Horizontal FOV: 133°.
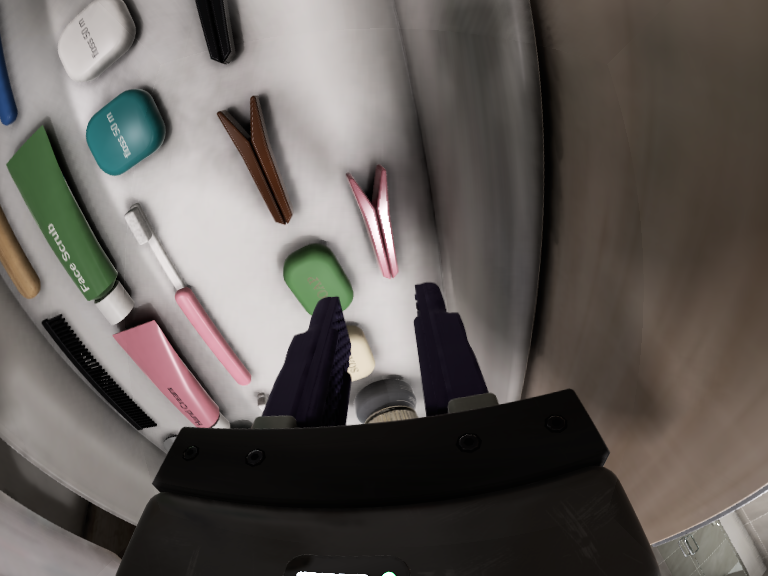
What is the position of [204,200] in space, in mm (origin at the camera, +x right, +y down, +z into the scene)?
(-115, -56, 186)

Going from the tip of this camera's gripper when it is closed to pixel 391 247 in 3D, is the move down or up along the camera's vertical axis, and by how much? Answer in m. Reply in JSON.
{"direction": "up", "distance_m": 0.041}

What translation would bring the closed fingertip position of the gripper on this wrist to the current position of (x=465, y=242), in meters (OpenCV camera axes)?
(0.050, -0.040, 0.038)

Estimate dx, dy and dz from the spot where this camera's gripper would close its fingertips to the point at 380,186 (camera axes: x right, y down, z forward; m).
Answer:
(-0.001, -0.075, 0.043)

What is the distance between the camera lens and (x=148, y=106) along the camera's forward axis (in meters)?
0.132

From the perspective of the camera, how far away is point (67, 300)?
18.7cm

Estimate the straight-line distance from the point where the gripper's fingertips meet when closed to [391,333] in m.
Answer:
0.140

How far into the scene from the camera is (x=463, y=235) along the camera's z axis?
190 mm

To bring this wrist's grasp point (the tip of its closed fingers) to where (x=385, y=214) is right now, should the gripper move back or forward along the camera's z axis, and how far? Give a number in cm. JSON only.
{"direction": "forward", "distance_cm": 5.4}

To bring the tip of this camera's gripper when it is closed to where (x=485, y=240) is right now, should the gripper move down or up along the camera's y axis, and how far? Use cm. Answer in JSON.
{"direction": "up", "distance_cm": 3.7}

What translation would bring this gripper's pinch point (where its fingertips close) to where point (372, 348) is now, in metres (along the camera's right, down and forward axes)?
(-0.009, 0.041, 0.142)

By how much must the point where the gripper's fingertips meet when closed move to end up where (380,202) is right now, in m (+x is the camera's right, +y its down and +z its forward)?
(-0.001, -0.067, 0.049)

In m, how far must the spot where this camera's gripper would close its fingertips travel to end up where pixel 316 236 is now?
0.095

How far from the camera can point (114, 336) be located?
20.1cm

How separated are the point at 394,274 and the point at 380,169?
76 mm

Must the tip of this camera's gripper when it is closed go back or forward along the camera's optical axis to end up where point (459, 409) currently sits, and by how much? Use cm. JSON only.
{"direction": "back", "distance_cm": 7.9}

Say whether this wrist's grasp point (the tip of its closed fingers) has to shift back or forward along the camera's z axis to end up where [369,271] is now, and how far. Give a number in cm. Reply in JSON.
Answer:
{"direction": "forward", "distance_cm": 9.5}

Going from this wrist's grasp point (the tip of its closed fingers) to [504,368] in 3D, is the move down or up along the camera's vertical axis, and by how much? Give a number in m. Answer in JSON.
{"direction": "down", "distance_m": 0.036}
